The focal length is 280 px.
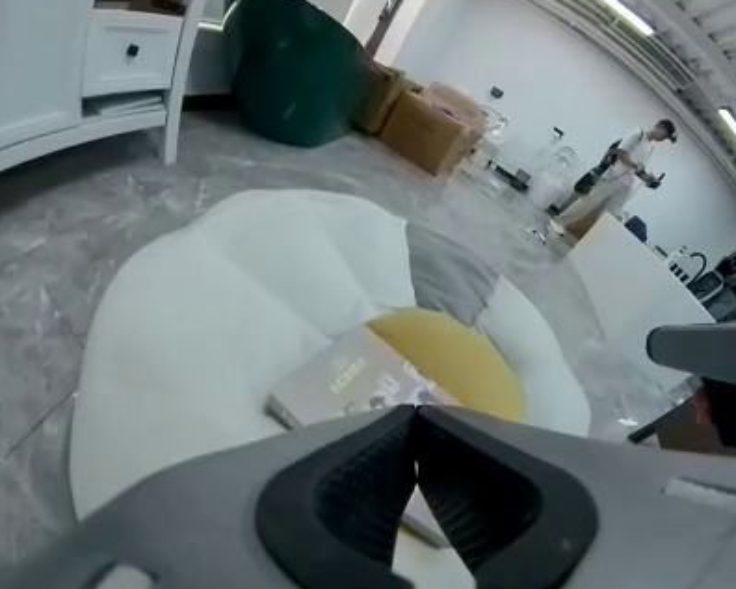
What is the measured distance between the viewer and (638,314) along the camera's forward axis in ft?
3.82

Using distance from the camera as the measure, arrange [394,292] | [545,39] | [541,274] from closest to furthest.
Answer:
[394,292] → [541,274] → [545,39]

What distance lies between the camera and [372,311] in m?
0.50

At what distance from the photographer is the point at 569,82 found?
261.1 cm

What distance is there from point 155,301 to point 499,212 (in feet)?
7.61

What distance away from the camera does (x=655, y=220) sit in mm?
2878

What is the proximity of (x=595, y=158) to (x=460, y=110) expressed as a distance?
2.76 m

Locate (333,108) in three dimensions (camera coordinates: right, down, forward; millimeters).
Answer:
(-192, -905, 1228)

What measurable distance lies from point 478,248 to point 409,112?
1.20 m

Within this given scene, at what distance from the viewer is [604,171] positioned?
7.616 ft

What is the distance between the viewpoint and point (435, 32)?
8.366 ft

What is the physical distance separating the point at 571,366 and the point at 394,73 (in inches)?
81.27

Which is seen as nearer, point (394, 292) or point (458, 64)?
point (394, 292)

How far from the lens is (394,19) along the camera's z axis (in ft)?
7.06

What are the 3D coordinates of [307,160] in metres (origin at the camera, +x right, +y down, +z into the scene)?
(-0.304, -0.638, 1.278)

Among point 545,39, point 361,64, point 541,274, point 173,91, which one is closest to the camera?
point 173,91

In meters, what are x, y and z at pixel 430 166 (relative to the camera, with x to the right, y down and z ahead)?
(0.451, -0.967, 1.951)

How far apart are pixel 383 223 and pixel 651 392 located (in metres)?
1.83

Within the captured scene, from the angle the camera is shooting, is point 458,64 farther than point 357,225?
Yes

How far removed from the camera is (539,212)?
3.06 metres

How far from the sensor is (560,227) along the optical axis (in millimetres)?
2763

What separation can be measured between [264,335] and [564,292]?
1.76m

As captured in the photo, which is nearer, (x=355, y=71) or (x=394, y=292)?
(x=394, y=292)
